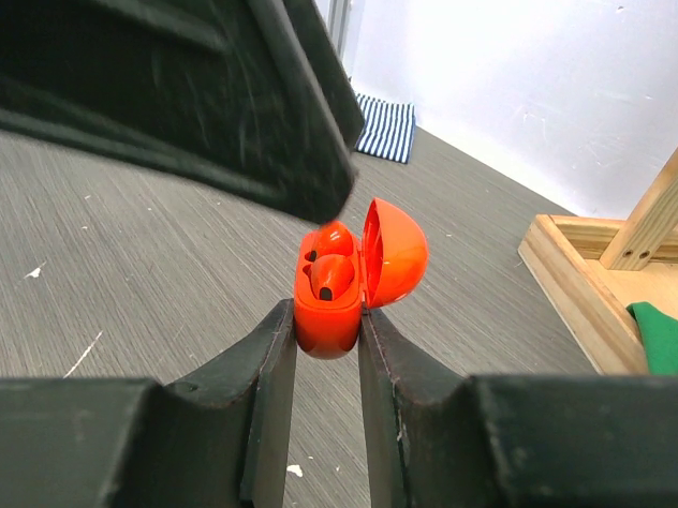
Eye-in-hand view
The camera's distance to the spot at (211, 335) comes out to 33 centimetres.
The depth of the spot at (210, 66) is 7 centimetres.
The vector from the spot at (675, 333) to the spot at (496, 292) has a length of 15 centimetres.
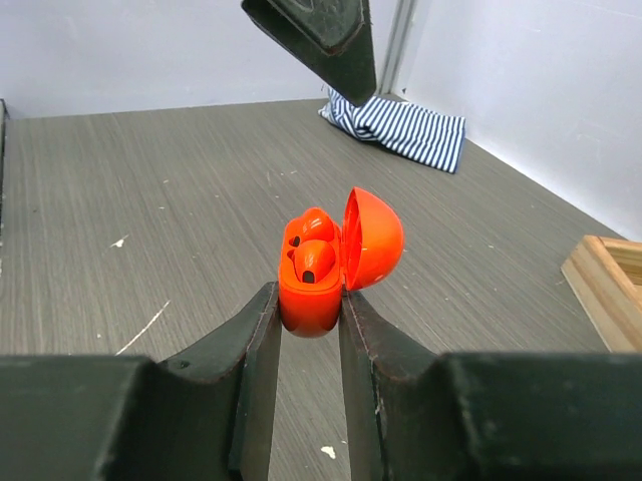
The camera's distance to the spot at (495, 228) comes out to 50 centimetres.
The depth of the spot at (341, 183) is 54 centimetres.
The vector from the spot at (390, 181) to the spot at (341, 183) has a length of 8 centimetres.
